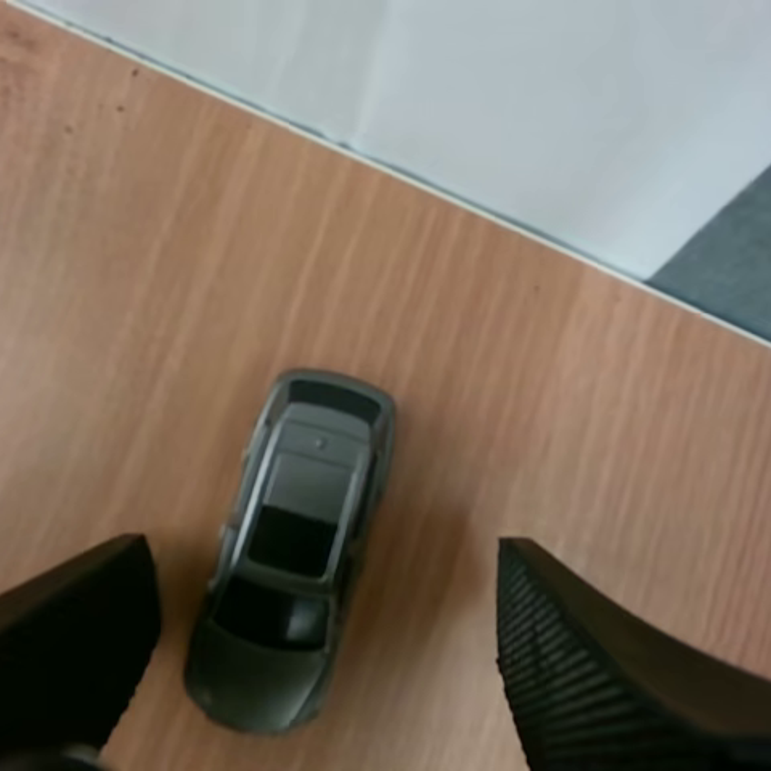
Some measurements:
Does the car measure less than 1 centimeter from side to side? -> no
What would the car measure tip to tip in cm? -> 6.7 centimeters
